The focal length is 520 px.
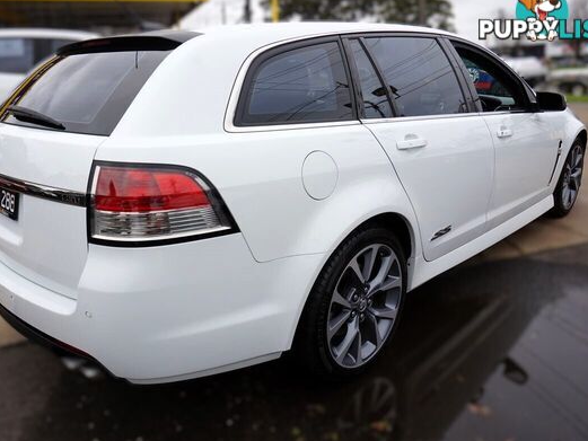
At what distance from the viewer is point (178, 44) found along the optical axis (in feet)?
6.25

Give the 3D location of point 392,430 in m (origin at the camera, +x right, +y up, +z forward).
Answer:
(0.39, -0.83, 2.06)

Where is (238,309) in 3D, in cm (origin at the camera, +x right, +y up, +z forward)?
(-20, -32, 182)

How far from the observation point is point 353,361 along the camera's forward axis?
91.3 inches

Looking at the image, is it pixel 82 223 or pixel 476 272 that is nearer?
pixel 82 223

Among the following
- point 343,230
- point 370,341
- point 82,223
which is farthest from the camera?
point 370,341

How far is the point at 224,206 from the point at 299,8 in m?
30.2

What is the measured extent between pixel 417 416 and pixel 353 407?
0.26 meters

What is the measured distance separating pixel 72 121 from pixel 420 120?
4.86 ft

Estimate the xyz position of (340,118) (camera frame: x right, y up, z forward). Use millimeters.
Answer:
(189, 419, 2133)

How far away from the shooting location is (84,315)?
5.54ft

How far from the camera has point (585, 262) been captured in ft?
11.7

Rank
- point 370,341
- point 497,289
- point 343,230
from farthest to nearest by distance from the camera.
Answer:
1. point 497,289
2. point 370,341
3. point 343,230

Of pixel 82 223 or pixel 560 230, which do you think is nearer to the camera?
pixel 82 223

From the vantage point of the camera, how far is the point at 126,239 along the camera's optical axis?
1.63m

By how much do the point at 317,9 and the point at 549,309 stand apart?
29173 mm

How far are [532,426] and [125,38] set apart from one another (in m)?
2.25

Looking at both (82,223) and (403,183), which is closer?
(82,223)

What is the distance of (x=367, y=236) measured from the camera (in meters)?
2.19

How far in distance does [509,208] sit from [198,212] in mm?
1827

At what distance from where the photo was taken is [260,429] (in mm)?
2102

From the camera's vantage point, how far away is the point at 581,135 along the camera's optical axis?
2.21 meters

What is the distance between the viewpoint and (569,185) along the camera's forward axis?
6.39 feet
